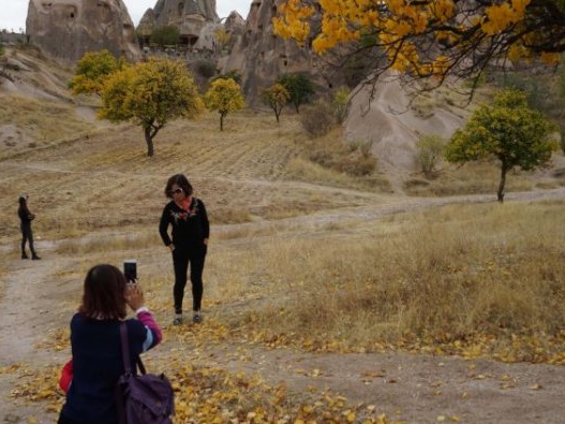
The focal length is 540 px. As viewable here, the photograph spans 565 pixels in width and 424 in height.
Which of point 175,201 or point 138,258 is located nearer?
point 175,201

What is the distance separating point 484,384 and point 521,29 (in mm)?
3394

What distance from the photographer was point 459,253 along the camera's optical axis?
9.14 metres

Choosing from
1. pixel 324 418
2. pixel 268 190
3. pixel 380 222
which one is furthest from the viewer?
pixel 268 190

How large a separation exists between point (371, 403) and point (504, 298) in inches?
104

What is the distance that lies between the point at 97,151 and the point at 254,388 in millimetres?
34806

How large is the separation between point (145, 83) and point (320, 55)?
2910cm

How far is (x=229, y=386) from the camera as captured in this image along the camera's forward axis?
5008 millimetres

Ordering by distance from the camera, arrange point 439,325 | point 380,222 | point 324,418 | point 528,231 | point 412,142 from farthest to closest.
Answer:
point 412,142, point 380,222, point 528,231, point 439,325, point 324,418

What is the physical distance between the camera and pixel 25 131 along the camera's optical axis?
1515 inches

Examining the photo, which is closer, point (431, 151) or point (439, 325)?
point (439, 325)

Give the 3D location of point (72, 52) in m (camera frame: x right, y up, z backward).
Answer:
(-26.38, 20.06, -67.04)

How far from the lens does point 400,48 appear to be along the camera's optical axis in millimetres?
5250

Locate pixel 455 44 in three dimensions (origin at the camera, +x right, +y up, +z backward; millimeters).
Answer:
(1639, 1592, -5232)

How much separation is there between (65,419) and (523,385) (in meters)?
3.68

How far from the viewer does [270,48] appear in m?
65.0

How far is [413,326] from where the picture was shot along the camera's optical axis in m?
6.21

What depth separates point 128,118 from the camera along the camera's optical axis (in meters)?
34.2

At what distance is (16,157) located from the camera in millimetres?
34327

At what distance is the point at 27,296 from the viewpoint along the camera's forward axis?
1119cm

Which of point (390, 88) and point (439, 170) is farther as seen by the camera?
point (390, 88)

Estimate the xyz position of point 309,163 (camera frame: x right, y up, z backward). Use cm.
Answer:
(157, 284, -3204)

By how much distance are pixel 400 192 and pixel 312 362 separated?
22.9m
